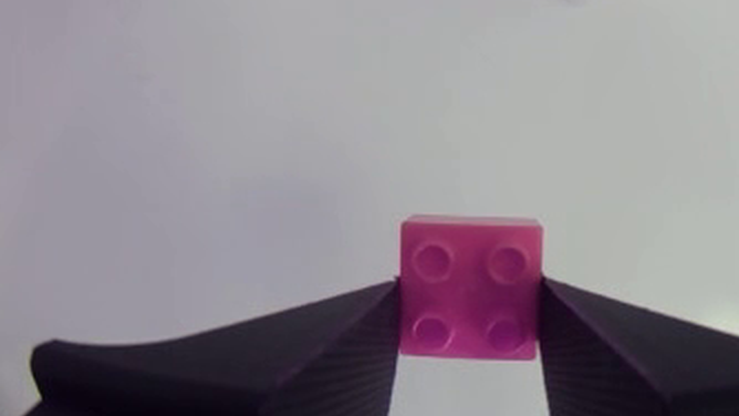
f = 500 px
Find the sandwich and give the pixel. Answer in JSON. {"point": null}
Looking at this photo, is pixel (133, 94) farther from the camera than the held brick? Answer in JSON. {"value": true}
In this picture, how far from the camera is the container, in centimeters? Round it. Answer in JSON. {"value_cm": null}
